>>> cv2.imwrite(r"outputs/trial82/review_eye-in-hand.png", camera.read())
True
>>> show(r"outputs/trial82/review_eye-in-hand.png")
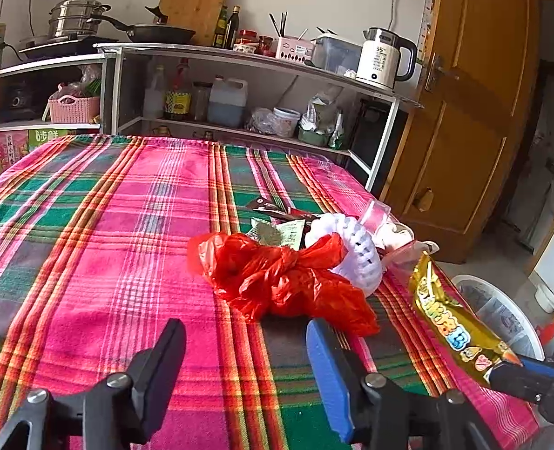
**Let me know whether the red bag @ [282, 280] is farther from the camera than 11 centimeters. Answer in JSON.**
{"answer": true}

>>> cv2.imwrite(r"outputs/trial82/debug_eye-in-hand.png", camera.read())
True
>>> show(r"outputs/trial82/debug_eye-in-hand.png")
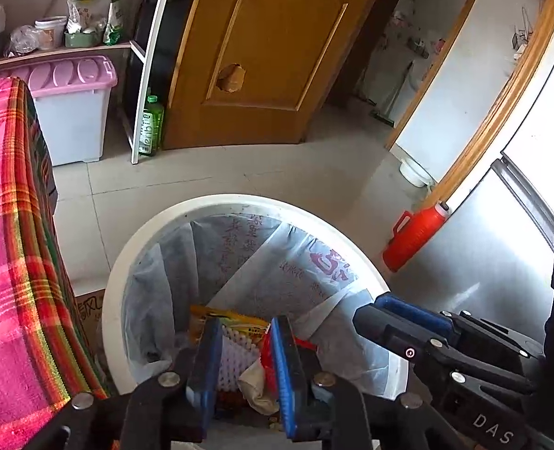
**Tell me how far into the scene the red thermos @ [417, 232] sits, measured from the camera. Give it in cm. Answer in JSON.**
{"answer_cm": 90.9}

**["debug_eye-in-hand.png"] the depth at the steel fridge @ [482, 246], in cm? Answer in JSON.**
{"answer_cm": 43.9}

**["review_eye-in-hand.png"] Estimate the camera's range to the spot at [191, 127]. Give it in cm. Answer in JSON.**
{"answer_cm": 119.6}

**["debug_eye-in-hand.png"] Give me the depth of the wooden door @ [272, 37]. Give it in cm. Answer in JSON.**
{"answer_cm": 91.1}

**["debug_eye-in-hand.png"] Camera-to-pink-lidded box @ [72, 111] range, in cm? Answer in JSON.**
{"answer_cm": 64.3}

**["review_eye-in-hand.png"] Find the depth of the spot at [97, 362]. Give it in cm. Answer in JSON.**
{"answer_cm": 12.1}

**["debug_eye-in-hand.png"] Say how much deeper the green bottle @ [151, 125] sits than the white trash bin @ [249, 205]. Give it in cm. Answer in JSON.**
{"answer_cm": 61.9}

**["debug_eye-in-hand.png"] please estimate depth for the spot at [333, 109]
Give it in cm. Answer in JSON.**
{"answer_cm": 235.8}

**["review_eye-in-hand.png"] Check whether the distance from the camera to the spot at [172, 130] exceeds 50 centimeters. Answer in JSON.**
{"answer": true}

